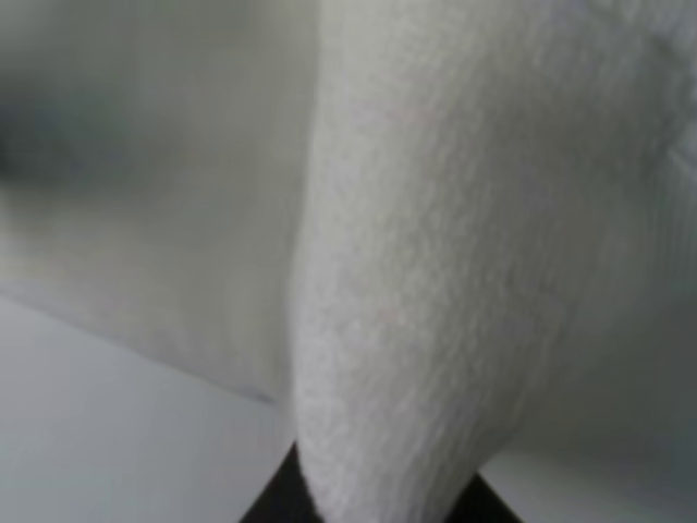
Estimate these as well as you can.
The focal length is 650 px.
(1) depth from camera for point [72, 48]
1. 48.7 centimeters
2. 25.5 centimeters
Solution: 2.
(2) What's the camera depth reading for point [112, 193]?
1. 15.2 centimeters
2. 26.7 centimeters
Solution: 2.
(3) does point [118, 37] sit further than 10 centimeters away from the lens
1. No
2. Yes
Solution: 2.
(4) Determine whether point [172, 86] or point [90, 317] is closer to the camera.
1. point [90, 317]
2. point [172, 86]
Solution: 2.
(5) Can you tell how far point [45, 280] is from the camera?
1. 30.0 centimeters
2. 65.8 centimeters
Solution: 1.
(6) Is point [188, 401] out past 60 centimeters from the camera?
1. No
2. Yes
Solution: 1.
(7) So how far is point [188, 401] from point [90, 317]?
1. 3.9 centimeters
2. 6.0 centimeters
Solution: 2.
